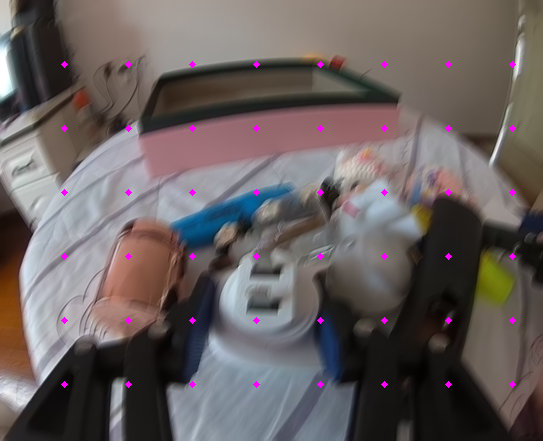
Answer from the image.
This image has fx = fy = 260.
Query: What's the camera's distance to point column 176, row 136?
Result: 20.7 cm
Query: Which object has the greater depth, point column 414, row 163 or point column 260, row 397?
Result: Point column 414, row 163
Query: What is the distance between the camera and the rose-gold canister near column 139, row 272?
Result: 9.4 cm
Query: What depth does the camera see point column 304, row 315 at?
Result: 8.6 cm
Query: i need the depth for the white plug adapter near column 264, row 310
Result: 8.4 cm
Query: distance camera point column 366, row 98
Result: 23.7 cm
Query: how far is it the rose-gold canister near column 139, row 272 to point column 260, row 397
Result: 7.6 cm
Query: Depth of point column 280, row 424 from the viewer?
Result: 8.5 cm
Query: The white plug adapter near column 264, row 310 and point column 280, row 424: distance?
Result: 5.7 cm
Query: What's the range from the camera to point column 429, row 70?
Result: 141.4 cm
